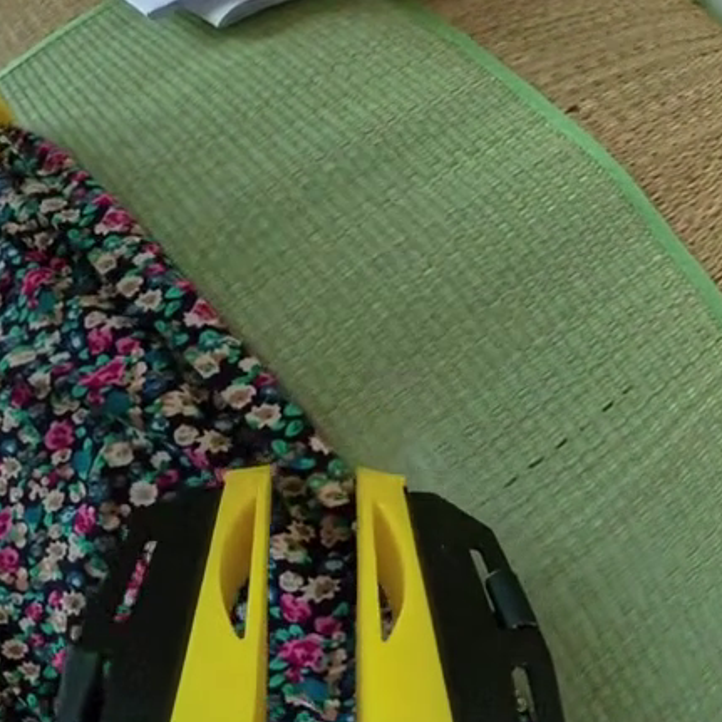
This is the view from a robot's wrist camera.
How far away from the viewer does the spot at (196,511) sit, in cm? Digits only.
9.1
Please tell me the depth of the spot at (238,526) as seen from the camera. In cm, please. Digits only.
9.0
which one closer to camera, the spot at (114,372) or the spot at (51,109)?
spot at (114,372)
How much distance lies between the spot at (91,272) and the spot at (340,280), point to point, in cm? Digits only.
8.9
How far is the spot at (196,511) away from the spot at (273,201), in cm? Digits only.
11.5
